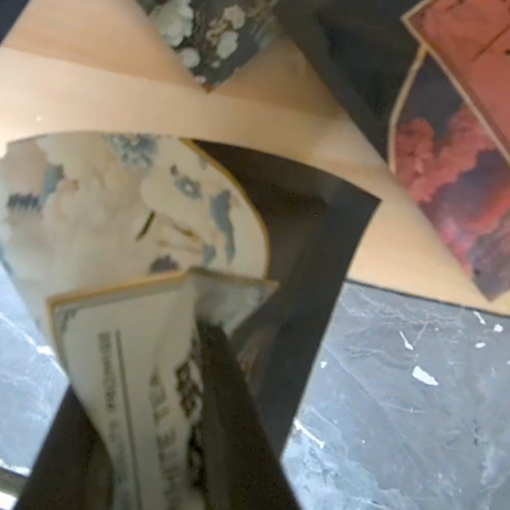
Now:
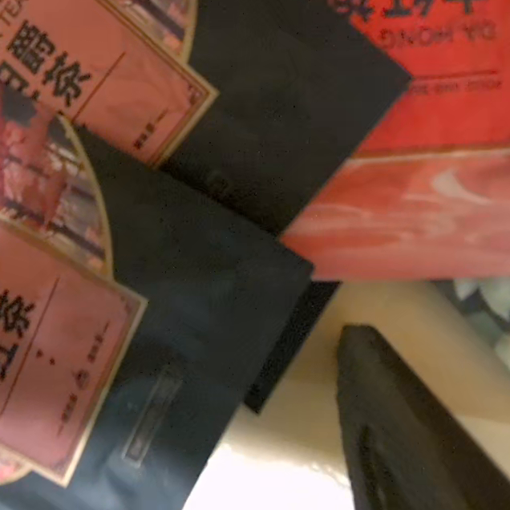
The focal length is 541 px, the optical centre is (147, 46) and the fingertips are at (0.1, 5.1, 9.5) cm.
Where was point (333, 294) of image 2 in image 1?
out of view
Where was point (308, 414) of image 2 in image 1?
[18, 72]
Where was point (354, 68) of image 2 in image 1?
out of view
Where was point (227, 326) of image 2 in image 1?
out of view
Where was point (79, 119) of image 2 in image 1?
out of view
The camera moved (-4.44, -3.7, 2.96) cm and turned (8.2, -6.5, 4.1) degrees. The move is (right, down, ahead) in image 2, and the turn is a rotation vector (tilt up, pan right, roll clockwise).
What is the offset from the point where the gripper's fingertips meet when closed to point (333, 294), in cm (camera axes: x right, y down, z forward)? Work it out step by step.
Same point in image 1: out of view, so can't triangulate
Depth ≈ 9.7 cm
Right of the camera ≈ 3.3 cm
Down from the camera ≈ 4.2 cm
Offset = (right, down, depth) - fingertips = (3.3, 4.2, 9.7) - (0.1, 5.1, 9.5) = (3.2, -0.9, 0.2) cm
Would closing now pinch that exact spot? maybe
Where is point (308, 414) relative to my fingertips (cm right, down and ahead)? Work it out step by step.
Same point in image 1: (18, 72)
Lens distortion: small, but non-square pixels can throw off triangulation
Depth ≈ 9.8 cm
Right of the camera ≈ 2.9 cm
Down from the camera ≈ 6.2 cm
Offset = (right, down, depth) - fingertips = (2.9, 6.2, 9.8) - (0.1, 5.1, 9.5) = (2.8, 1.1, 0.3) cm
Would closing now pinch that exact spot? maybe
